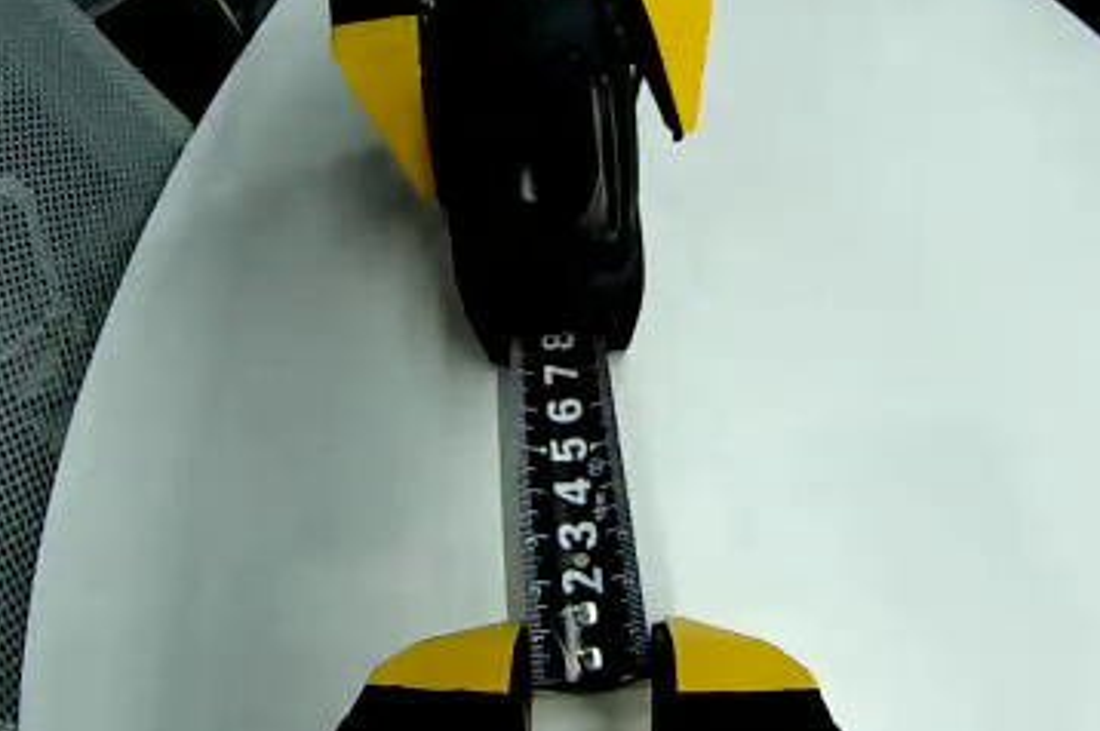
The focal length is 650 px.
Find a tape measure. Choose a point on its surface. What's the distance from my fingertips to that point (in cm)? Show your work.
Where the fingertips would meet: pixel (613, 599), depth ~ 12.5 cm
Tape measure: pixel (576, 529), depth ~ 13.0 cm
Ahead = object depth - fingertip depth = 13.0 - 12.5 = 0.5 cm
Right of the fingertips ~ -0.8 cm
Down from the fingertips ~ -1.5 cm
Straight-line distance = sqrt(ahead**2 + right**2 + down**2) = sqrt(0.5**2 + (-0.8)**2 + (-1.5)**2) = 1.8 cm
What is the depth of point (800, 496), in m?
0.141
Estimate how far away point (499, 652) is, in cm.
8.9
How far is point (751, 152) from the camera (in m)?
0.226
